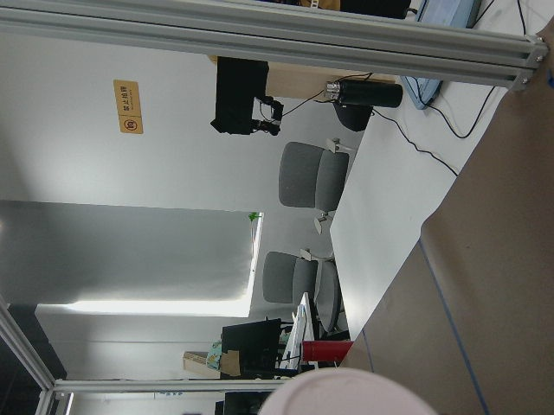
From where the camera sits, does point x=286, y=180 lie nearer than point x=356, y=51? Nope
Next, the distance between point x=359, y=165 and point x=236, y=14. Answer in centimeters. 110.9 centimeters
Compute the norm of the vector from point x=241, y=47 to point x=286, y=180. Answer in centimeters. 210.9 centimeters
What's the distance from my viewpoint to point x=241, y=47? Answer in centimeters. 49.2 centimeters
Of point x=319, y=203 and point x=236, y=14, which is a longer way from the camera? Point x=319, y=203
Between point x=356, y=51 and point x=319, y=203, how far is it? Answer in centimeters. 215.1 centimeters
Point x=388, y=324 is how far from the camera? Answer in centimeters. 96.4 centimeters
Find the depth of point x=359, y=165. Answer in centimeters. 150.7 centimeters
